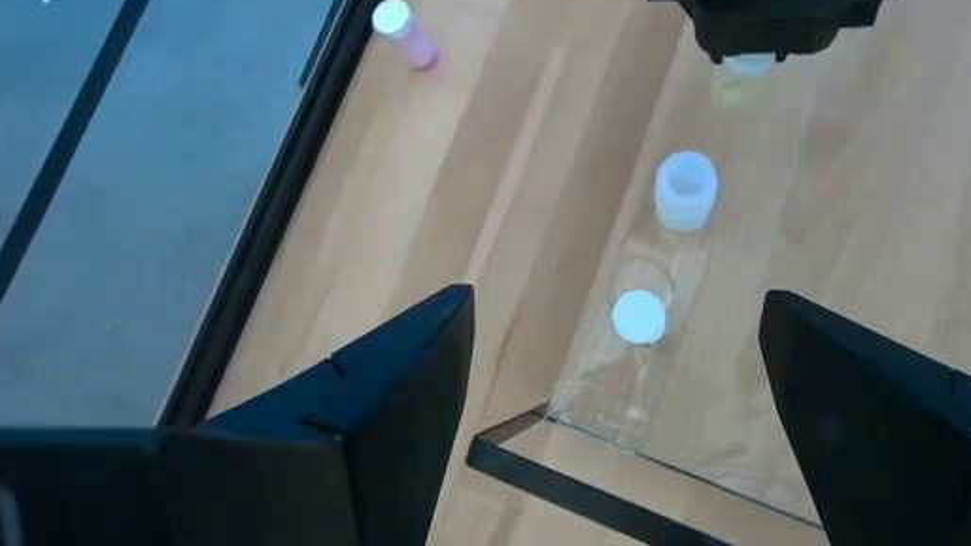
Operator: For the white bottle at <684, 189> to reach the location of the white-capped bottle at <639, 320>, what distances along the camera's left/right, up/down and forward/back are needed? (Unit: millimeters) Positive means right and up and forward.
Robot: -25, -65, -13
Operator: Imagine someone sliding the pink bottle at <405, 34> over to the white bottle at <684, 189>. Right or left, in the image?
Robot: right
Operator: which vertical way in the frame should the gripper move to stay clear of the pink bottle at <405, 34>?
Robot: down
